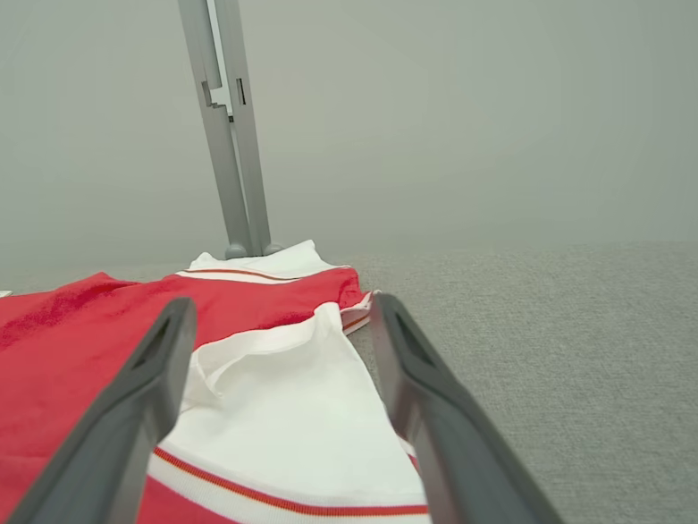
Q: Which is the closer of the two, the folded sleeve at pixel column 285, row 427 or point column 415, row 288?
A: the folded sleeve at pixel column 285, row 427
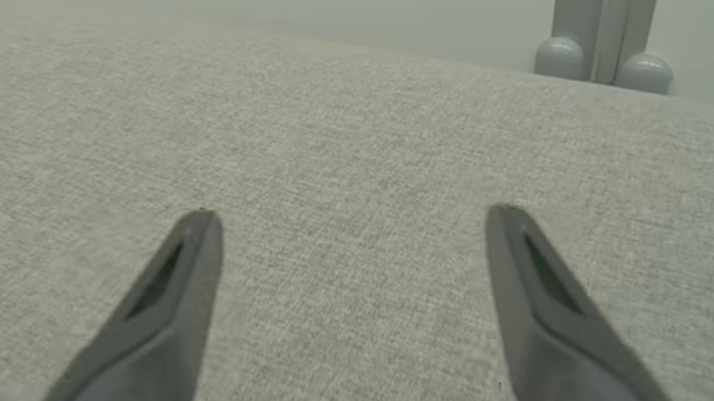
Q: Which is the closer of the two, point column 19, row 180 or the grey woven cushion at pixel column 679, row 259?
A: the grey woven cushion at pixel column 679, row 259
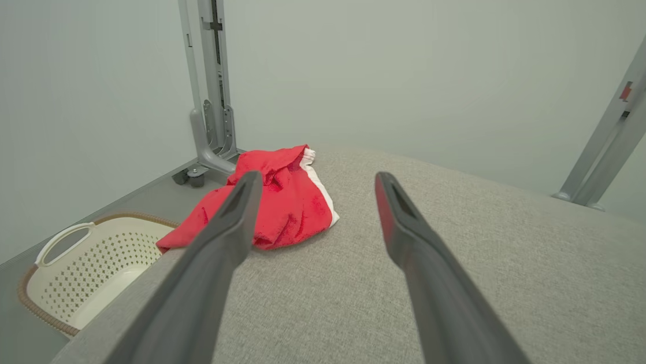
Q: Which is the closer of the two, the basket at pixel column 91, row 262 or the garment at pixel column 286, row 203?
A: the garment
